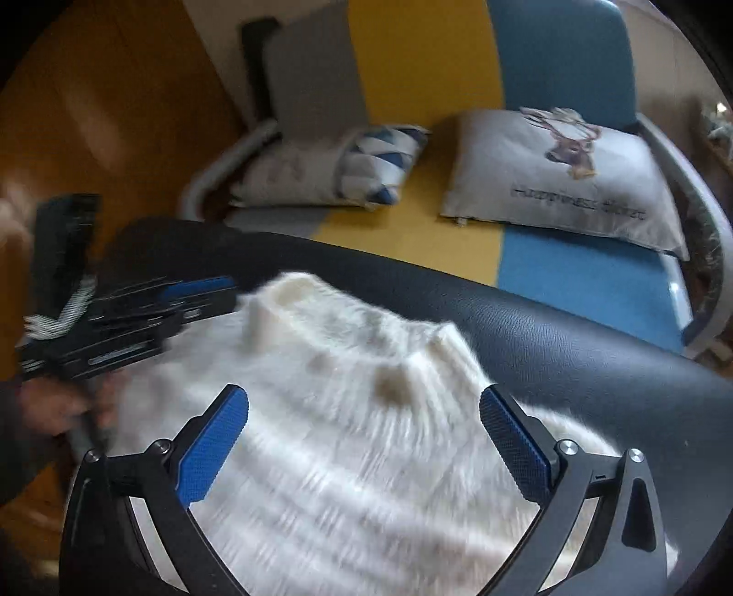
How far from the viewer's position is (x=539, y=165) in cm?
38.0

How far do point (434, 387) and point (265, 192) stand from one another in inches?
26.64

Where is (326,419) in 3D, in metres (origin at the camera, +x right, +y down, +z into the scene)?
(-0.017, 0.056, 0.131)

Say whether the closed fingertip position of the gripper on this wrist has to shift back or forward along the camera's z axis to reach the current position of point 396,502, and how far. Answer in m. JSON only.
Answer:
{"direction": "back", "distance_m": 0.029}

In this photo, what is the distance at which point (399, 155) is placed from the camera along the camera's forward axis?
1.853ft

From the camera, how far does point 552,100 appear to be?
40.7cm

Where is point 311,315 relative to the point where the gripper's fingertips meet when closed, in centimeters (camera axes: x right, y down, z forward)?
(-3.3, -3.2, 4.8)

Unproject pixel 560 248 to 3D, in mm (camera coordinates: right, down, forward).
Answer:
(339, -100, 385)

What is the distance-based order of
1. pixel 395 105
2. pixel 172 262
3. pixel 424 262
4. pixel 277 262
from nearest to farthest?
pixel 277 262, pixel 172 262, pixel 424 262, pixel 395 105

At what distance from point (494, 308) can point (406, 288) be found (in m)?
0.059

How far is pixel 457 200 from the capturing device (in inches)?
18.67

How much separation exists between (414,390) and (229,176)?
0.896 meters

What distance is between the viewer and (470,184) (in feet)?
1.485

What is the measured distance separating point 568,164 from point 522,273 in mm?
237

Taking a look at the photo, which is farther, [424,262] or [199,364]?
[424,262]

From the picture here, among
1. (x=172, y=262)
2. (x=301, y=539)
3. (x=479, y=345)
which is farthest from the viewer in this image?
(x=172, y=262)

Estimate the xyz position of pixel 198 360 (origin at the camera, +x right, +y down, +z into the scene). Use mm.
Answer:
(-115, 37, 173)

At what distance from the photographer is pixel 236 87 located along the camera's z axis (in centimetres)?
98.1

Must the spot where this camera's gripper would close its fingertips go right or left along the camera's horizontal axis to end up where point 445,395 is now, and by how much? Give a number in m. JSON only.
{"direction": "right", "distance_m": 0.039}

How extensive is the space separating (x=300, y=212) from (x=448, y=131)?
446 millimetres

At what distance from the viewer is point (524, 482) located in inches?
2.55

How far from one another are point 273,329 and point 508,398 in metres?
0.138

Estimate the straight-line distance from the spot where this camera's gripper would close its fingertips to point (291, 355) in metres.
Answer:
0.053

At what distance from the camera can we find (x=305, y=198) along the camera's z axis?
23.82 inches

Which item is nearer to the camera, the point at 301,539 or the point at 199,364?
the point at 301,539

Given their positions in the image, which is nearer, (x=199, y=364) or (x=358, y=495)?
(x=358, y=495)

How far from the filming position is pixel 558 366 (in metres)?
0.127
